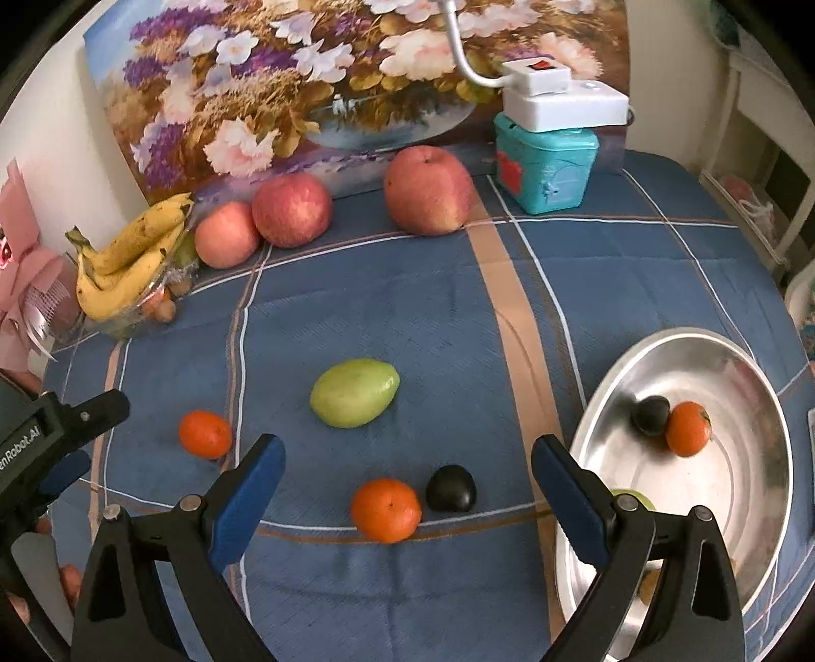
(1) How wide is the smooth green fruit seen at column 357, row 389, so I know how far to open the claw?
(a) 18.8 cm (b) 9.5 cm (c) 37.3 cm (d) 4.8 cm
Solution: d
(2) What's the as-the-crow-flies distance from the bigger orange seen at column 386, row 511 to the smooth green fruit seen at column 357, row 389?
(a) 4.7 cm (b) 3.4 cm (c) 6.7 cm
Solution: c
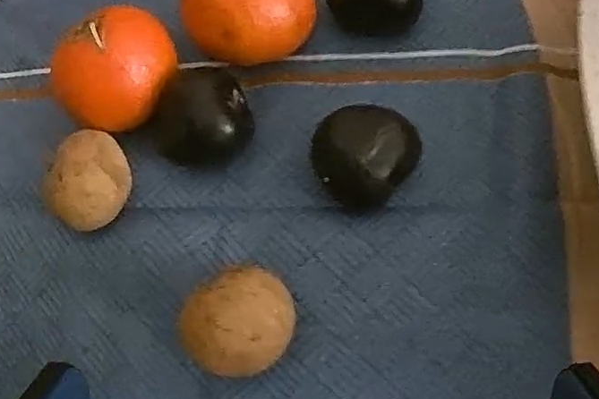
(3) How wide is the brown round fruit seen at column 236, row 324, so I know how far to open the claw?
(a) 2.7 cm (b) 7.4 cm (c) 4.4 cm
Solution: a
